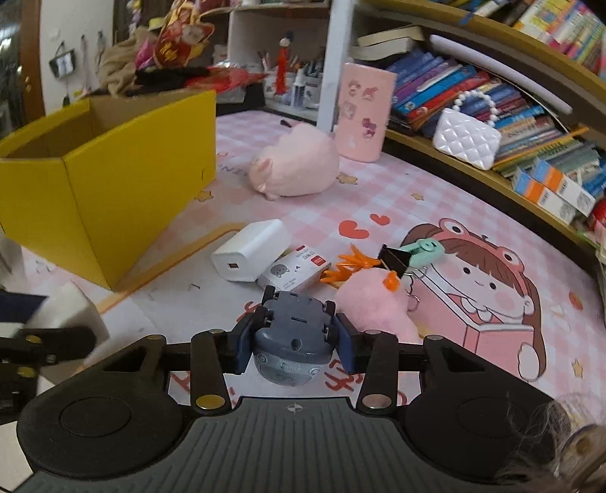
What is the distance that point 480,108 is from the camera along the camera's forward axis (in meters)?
0.40

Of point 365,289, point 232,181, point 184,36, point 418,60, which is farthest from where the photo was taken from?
point 184,36

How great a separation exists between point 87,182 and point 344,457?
201 millimetres

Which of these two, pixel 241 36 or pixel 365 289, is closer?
pixel 365 289

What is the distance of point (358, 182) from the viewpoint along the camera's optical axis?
392 mm

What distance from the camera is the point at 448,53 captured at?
387 mm

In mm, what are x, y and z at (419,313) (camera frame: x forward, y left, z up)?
(221, -107, -52)

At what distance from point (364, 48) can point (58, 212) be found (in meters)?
0.59

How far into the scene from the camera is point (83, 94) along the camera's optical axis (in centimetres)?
157.8

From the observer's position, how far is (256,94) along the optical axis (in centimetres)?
65.6

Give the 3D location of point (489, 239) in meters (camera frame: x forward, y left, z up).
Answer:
(0.328, -0.274, 0.018)

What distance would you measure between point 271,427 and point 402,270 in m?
0.18

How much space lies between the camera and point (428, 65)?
1.430ft

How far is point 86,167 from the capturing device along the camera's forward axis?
14.5cm

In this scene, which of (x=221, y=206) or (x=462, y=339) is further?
(x=221, y=206)

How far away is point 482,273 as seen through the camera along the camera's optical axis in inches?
10.59

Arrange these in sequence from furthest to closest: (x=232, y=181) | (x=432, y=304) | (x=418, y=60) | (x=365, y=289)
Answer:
(x=418, y=60) → (x=232, y=181) → (x=432, y=304) → (x=365, y=289)

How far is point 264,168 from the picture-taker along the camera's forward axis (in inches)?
11.65

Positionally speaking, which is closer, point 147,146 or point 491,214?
point 147,146

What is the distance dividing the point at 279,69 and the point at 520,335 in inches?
26.25

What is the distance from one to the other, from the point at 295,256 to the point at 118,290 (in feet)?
0.50

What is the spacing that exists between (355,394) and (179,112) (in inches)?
11.01

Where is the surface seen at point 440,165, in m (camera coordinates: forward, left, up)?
(0.476, -0.284, 0.168)
